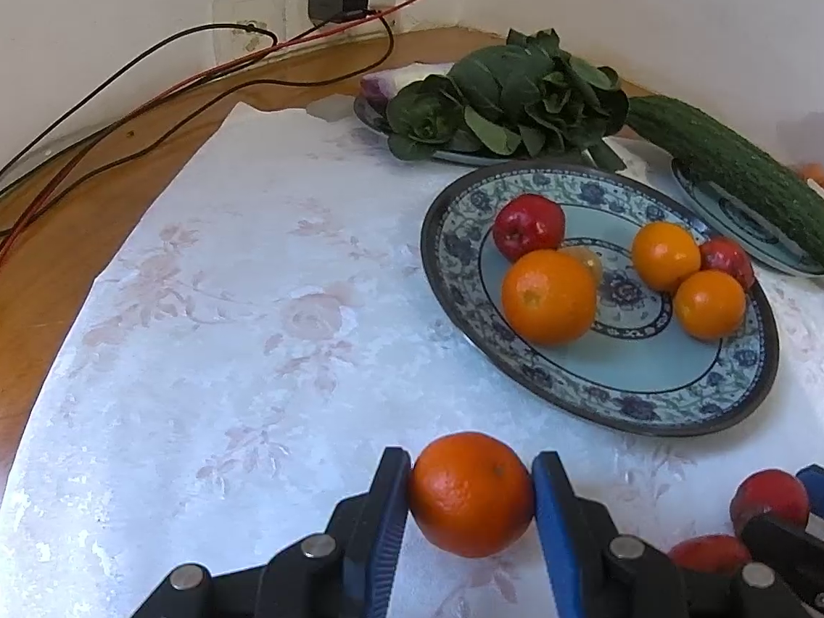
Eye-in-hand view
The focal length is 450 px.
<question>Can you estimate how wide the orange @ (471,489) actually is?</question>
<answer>3.1 centimetres</answer>
